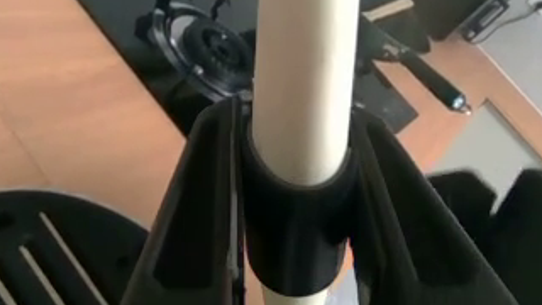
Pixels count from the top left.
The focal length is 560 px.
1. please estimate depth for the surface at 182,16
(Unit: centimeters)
roughly 71.8 centimeters
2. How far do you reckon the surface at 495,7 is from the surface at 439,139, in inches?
roughly 27.7 inches
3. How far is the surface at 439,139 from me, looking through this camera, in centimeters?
roughly 117.9 centimeters
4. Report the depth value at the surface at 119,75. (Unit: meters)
roughly 0.604 meters
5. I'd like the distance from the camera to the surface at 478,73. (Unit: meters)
roughly 1.724 meters
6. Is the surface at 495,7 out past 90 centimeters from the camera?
yes
